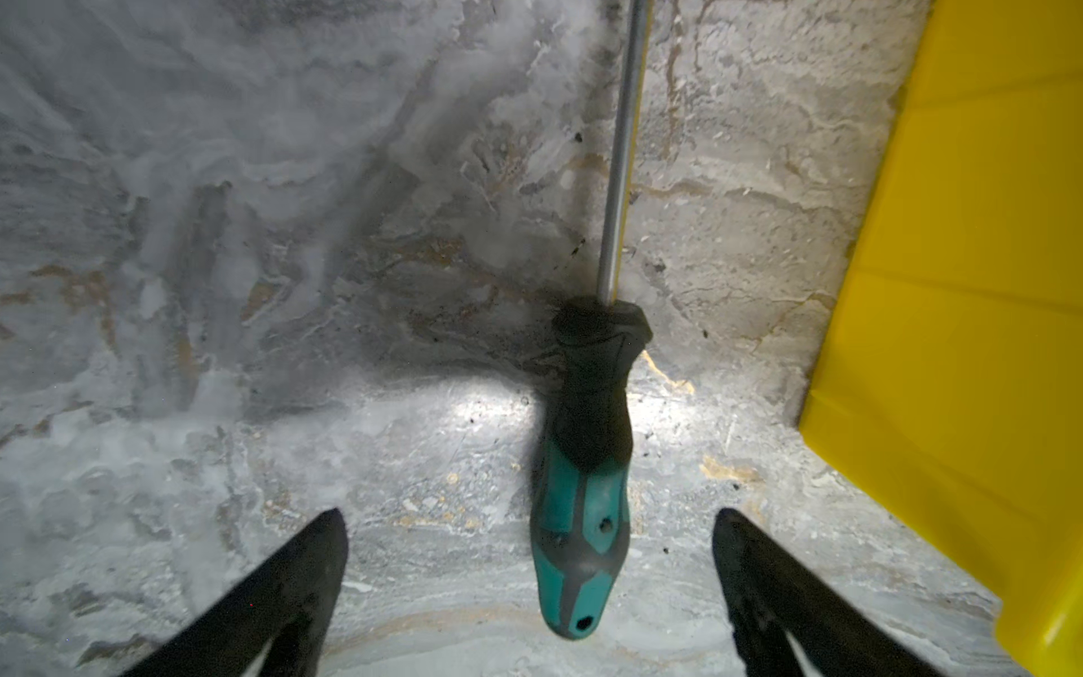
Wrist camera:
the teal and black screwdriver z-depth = 11.1 cm
